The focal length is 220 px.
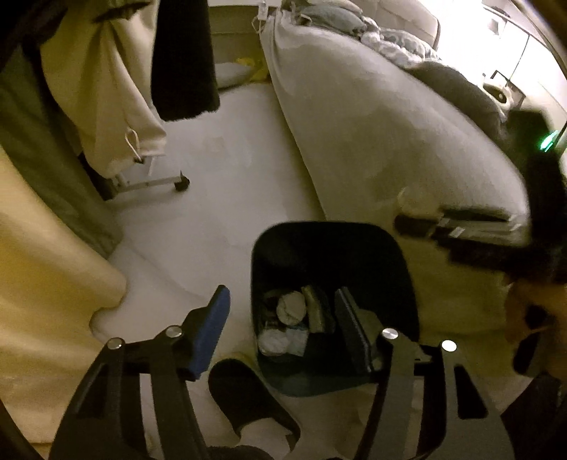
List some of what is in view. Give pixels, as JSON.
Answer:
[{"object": "dark slipper", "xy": [247, 396]}]

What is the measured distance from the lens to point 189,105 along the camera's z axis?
1.195 ft

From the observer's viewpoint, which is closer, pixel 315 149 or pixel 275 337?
pixel 275 337

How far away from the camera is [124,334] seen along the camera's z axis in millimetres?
402

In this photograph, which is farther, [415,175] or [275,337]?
[275,337]

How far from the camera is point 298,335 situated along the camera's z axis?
1.482 ft

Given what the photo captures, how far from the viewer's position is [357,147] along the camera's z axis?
14.78 inches

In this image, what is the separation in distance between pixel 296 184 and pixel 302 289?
1.168 ft

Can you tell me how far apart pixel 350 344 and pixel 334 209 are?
0.413 m

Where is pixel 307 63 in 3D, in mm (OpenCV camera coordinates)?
(87, -566, 552)

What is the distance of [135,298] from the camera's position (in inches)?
17.94

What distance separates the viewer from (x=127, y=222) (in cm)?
54.9

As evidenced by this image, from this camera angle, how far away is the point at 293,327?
1.514ft

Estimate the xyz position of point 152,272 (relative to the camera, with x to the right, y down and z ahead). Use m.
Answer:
(-0.343, 0.103, 0.497)

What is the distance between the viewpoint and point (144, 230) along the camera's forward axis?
54.8cm

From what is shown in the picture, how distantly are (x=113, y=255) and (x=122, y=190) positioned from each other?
20.8 centimetres

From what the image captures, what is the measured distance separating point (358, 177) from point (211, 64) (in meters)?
0.367

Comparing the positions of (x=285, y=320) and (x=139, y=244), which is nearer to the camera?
(x=285, y=320)
